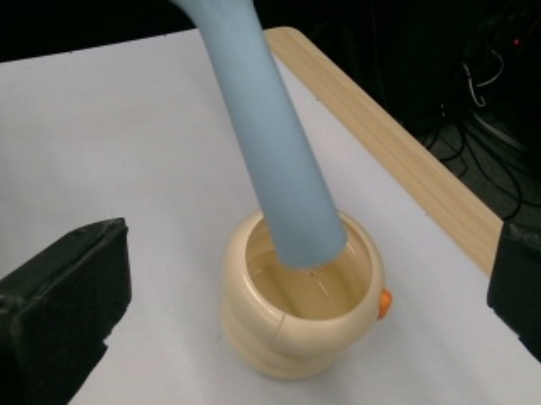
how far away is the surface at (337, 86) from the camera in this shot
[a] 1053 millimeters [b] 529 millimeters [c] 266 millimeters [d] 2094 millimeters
b

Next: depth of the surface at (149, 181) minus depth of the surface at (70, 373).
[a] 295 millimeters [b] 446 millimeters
a

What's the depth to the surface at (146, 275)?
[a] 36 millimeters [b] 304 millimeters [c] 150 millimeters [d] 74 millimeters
b

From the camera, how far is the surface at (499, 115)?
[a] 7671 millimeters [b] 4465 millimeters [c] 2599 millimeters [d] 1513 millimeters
d

